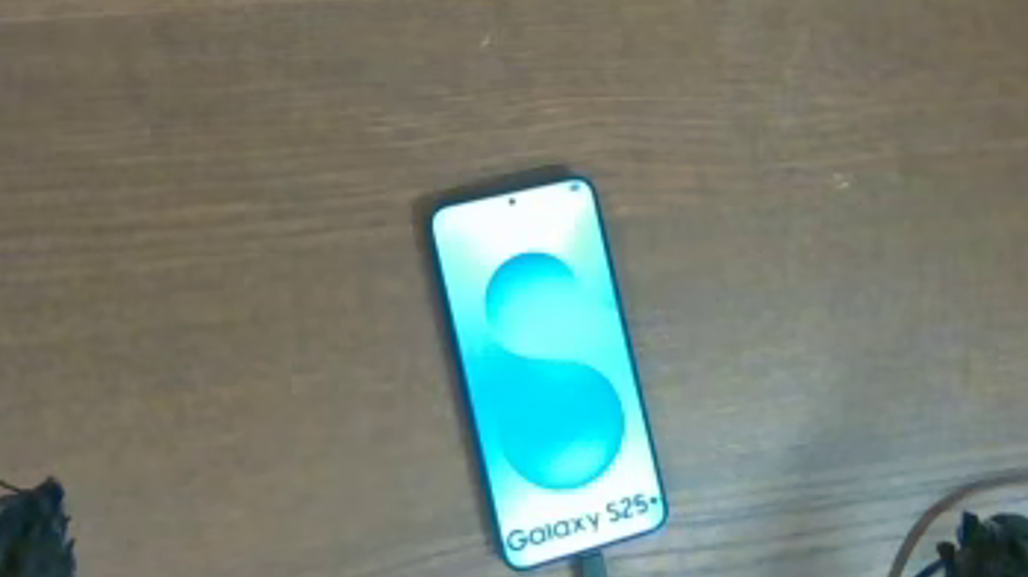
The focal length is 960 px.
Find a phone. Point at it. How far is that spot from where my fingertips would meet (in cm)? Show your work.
Where the fingertips would meet: at (520, 560), depth: about 9.5 cm
Phone: at (522, 260), depth: about 41.2 cm
Ahead = object depth - fingertip depth = 41.2 - 9.5 = 31.7 cm
Right of the fingertips: about -0.2 cm
Down from the fingertips: about -1.7 cm
Distance = sqrt(ahead^2 + right^2 + down^2) = sqrt(31.7^2 + (-0.2)^2 + (-1.7)^2) = 31.7 cm
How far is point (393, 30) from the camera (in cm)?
42.0
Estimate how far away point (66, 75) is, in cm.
38.7
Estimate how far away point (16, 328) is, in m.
0.374
